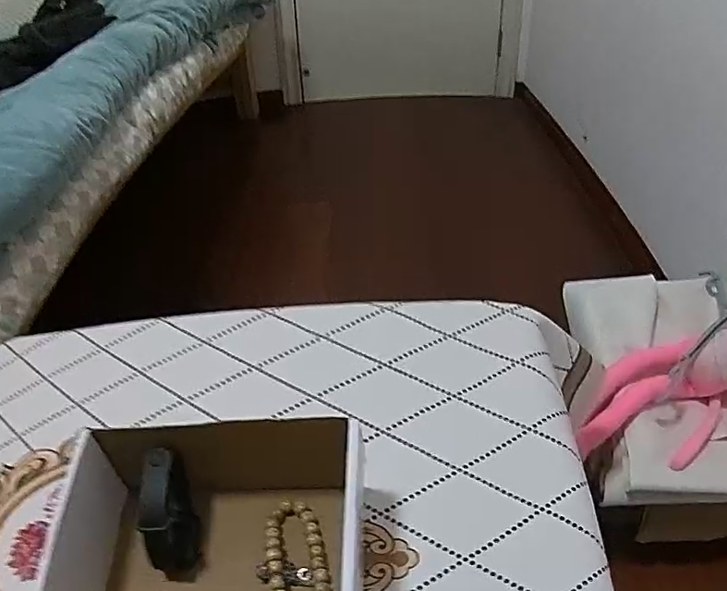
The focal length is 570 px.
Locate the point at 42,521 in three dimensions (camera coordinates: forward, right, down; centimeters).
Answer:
(34.9, -24.2, 14.8)

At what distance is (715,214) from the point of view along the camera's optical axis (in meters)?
0.89

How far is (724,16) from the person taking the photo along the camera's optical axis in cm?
77.3

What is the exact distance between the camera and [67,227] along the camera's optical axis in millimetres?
755

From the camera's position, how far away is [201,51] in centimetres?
139.7

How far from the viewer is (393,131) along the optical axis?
6.382 feet

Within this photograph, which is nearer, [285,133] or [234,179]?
[234,179]

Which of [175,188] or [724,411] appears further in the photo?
[175,188]

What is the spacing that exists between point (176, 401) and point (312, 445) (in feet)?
0.51

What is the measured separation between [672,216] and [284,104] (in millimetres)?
1643

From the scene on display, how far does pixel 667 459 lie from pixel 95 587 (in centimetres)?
64.4

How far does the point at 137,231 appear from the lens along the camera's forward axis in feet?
5.04

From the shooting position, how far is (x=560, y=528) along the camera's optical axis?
0.32 meters

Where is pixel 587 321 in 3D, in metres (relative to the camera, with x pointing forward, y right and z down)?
(0.835, 0.344, 0.030)

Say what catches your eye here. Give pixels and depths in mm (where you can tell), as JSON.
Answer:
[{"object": "plush toy", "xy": [724, 367], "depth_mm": 669}, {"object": "bead bracelet", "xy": [295, 557]}, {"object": "watch", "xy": [170, 520], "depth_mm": 301}]

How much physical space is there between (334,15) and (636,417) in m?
1.89

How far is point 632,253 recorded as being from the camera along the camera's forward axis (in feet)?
4.18

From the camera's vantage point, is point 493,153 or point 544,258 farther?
point 493,153
